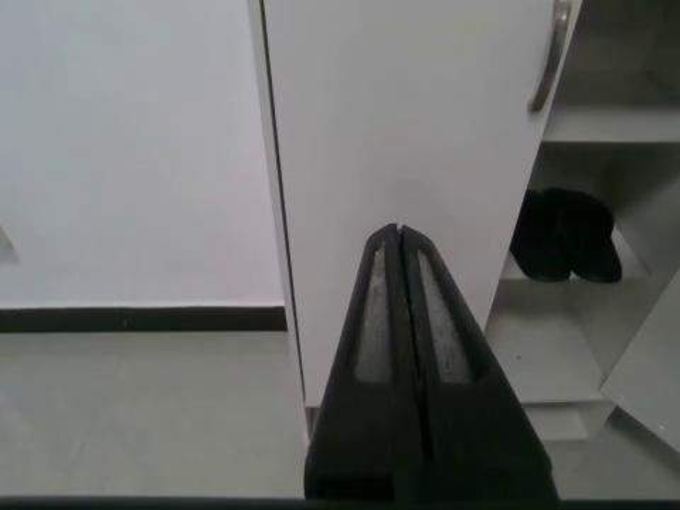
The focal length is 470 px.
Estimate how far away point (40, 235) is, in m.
0.805
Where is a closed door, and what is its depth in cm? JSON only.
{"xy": [391, 114], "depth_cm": 39.3}
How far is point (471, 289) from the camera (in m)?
0.542
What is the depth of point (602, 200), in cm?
75.2
